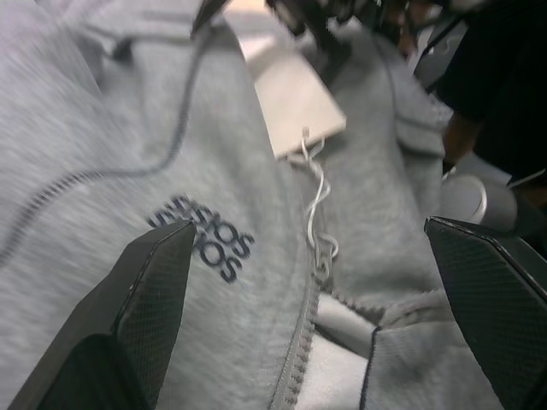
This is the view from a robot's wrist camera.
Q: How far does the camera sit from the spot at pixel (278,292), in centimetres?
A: 12.8 cm.
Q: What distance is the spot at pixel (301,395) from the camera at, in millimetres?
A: 107 mm.
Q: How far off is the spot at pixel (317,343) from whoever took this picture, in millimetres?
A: 119 mm.
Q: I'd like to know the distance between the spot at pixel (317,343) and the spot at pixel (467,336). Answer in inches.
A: 2.1 in.
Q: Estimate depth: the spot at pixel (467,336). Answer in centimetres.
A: 8.2 cm.
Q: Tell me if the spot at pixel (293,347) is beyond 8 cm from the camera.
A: Yep.
